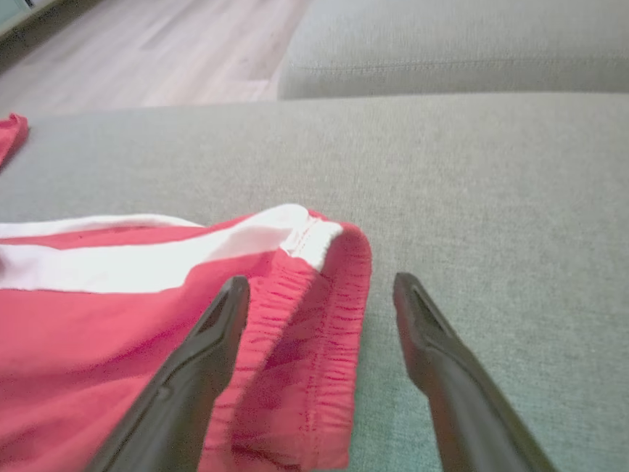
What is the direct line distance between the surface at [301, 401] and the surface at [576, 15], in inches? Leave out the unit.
20.0

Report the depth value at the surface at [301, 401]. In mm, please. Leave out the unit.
130

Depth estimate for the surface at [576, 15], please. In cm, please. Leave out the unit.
39.9

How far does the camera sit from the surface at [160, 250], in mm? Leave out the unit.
203

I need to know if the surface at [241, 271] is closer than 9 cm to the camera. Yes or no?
no

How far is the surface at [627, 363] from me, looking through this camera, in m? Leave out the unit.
0.143

